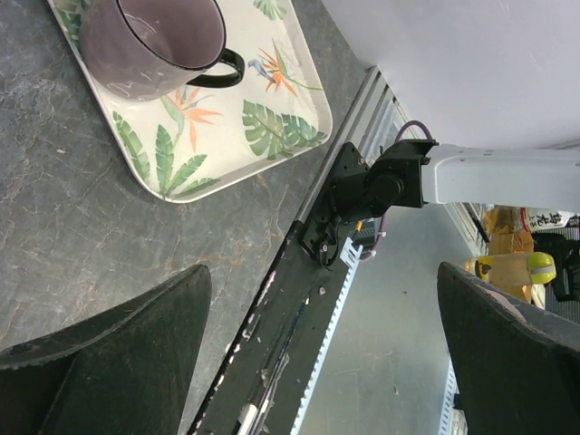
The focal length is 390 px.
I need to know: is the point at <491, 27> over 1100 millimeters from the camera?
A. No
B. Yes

A

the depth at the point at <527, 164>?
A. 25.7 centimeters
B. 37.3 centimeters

B

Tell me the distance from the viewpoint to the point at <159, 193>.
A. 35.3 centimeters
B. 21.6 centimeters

A

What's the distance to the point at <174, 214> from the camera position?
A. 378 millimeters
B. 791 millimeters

A

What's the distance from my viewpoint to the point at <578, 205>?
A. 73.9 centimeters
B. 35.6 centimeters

B

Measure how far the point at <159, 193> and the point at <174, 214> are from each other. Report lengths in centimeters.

3.1 centimeters

